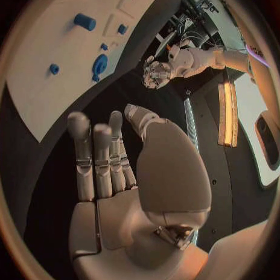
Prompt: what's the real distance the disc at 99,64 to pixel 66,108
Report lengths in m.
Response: 0.146 m

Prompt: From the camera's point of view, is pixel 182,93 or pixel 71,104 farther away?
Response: Pixel 182,93

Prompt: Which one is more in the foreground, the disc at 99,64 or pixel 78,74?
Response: Pixel 78,74

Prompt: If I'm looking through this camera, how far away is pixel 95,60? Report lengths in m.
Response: 0.172 m

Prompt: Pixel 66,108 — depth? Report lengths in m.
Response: 0.178 m

